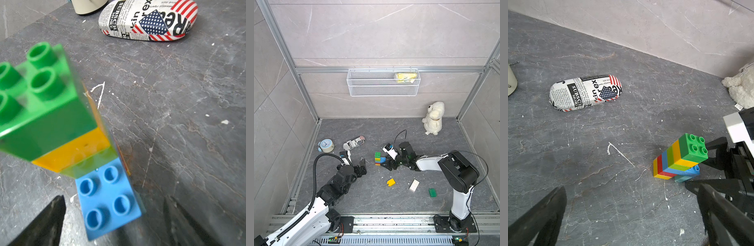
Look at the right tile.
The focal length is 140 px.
Moving straight along its axis, the tool tip reaches the level of the blue brick at column 690, row 171 after 11.2 centimetres.
Measured against the claw, the blue brick at column 690, row 171 lies right.
